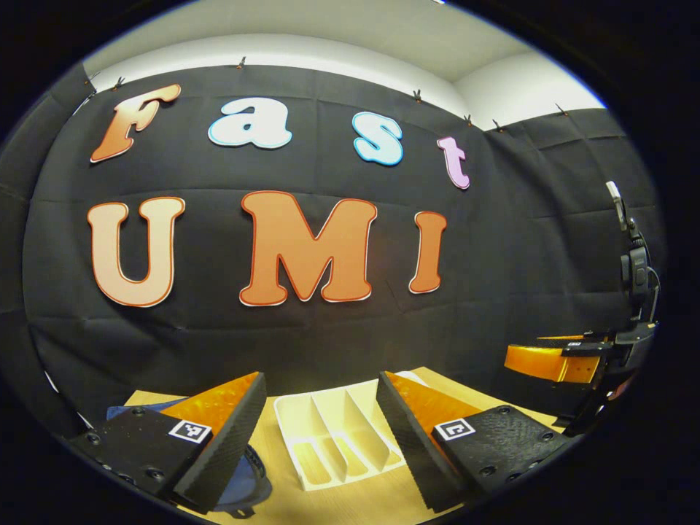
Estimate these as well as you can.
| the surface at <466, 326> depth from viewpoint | 84.2 cm |
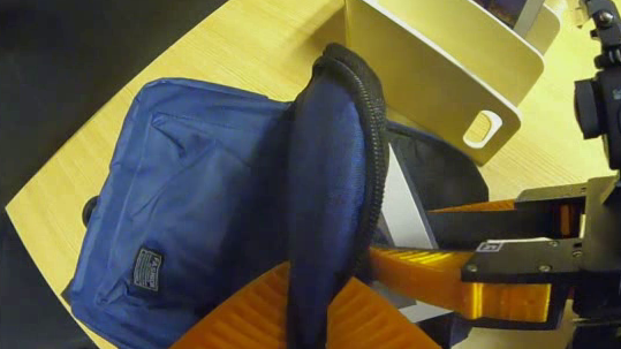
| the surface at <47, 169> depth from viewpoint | 43.0 cm |
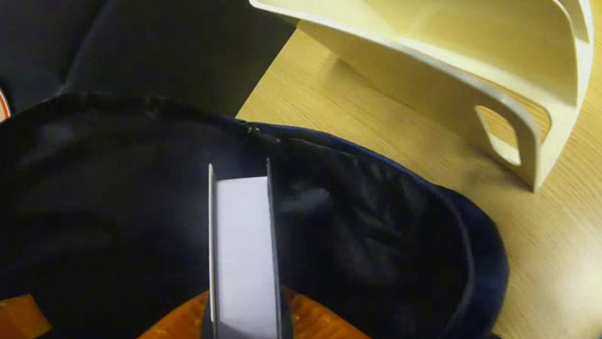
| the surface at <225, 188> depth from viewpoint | 14.9 cm |
